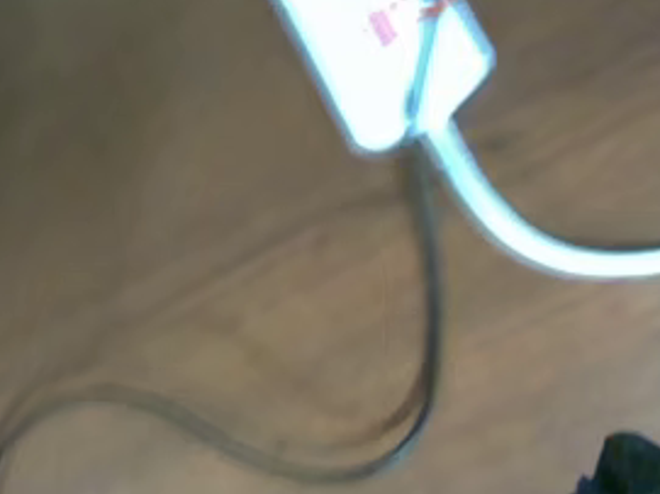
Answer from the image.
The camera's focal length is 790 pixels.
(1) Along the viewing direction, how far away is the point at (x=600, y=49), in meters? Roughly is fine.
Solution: 0.36
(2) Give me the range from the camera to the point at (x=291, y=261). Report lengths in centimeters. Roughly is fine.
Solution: 39
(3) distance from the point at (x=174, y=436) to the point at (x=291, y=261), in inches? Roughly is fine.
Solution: 4
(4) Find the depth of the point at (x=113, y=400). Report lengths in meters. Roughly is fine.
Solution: 0.42
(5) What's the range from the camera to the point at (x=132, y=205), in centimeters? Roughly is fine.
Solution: 42
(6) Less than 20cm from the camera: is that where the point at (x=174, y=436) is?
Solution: No
